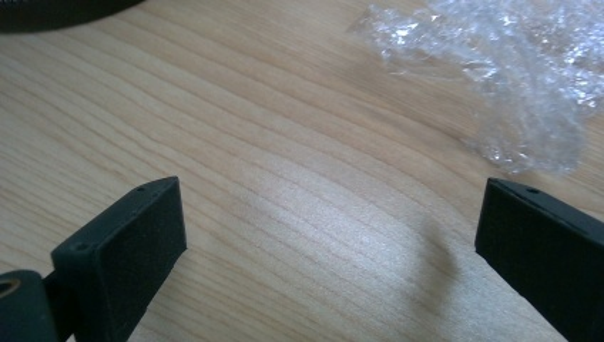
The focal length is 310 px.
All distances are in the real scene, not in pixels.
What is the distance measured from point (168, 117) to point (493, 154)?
5.16 inches

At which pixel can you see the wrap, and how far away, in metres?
(497,79), 0.130 metres

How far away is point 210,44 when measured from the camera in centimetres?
14.4

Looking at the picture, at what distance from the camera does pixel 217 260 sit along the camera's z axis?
10.5 centimetres

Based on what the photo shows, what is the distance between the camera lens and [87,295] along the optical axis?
55 millimetres

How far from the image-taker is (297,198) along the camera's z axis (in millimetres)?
114

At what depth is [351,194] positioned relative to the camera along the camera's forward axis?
0.375ft

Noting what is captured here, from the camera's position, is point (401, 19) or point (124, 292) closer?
point (124, 292)

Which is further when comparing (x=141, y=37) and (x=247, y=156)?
(x=141, y=37)

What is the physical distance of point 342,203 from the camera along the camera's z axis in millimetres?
113

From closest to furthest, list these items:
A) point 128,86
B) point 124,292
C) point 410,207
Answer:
1. point 124,292
2. point 410,207
3. point 128,86

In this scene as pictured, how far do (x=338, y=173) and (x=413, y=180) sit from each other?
1.12 inches

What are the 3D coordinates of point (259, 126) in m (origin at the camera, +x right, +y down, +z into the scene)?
(-0.017, -0.018, 0.126)

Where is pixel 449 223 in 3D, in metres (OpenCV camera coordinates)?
(0.053, 0.019, 0.110)

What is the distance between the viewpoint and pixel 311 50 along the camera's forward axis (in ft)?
0.468

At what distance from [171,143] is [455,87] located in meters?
0.121

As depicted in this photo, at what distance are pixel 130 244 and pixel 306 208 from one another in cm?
6.2

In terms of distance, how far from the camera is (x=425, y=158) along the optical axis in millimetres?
120
